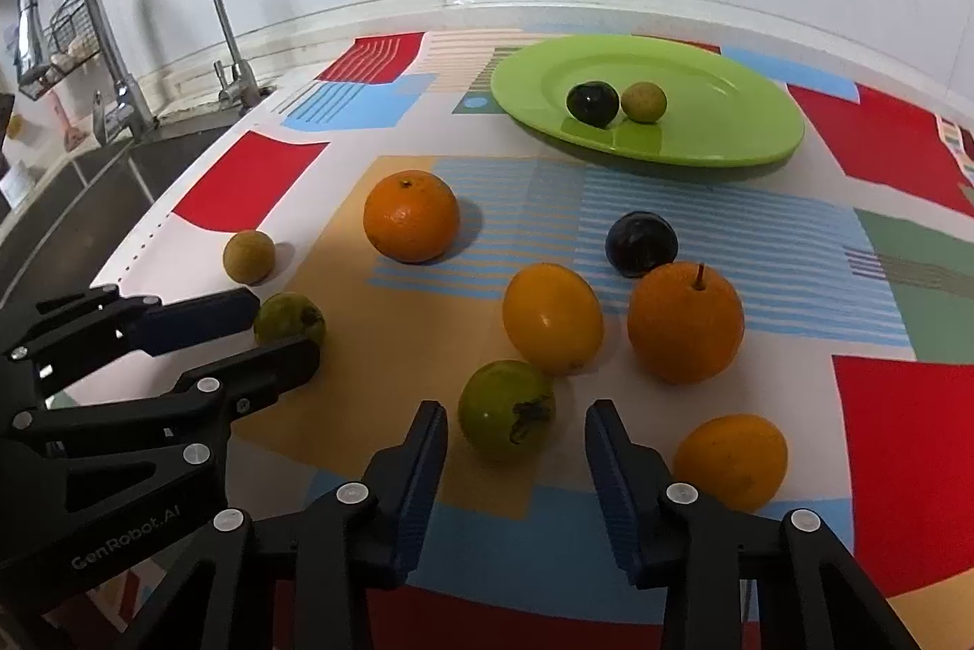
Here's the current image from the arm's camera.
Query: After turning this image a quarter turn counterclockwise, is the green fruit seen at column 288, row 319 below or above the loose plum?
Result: below
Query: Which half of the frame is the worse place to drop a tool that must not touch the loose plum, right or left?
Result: right
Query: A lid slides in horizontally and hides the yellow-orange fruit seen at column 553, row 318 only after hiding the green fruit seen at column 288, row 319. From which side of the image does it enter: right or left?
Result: left
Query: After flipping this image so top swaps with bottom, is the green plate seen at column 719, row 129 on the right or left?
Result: right
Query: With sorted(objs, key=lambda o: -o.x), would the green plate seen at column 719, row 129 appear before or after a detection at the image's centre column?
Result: before
